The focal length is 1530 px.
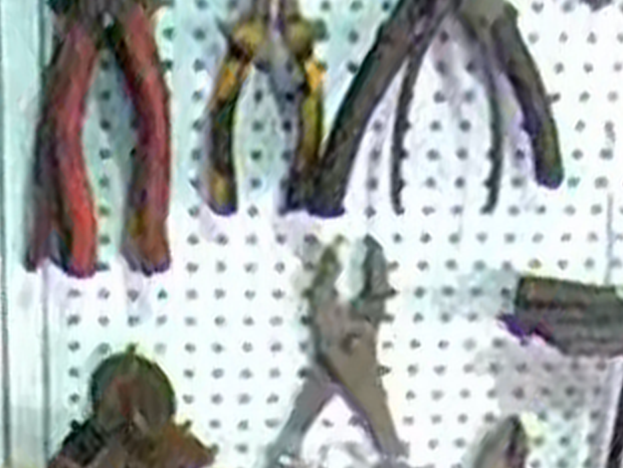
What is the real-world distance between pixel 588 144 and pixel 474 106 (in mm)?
79

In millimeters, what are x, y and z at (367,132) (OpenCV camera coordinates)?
(29, -54, 815)

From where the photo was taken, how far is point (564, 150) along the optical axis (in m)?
0.849

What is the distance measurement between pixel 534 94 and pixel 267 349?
0.204 metres

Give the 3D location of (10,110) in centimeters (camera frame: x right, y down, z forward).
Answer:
(-15.7, -6.5, 79.5)

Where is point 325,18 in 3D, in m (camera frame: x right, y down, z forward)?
(0.007, -0.110, 0.787)

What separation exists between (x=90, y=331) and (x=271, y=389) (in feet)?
0.363

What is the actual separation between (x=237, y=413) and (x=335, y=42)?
227 millimetres

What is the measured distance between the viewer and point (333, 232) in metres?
0.837

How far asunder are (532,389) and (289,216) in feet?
0.603

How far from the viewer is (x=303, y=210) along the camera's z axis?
829mm

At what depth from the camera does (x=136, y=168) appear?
0.803m

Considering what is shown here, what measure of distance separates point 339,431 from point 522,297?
13.2 cm

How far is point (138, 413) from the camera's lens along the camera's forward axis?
80.8cm

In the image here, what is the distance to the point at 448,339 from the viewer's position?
886 mm

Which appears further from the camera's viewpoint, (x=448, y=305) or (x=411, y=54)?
(x=448, y=305)

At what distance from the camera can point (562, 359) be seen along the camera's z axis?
0.886 m

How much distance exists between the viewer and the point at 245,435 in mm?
887

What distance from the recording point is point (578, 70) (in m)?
0.828
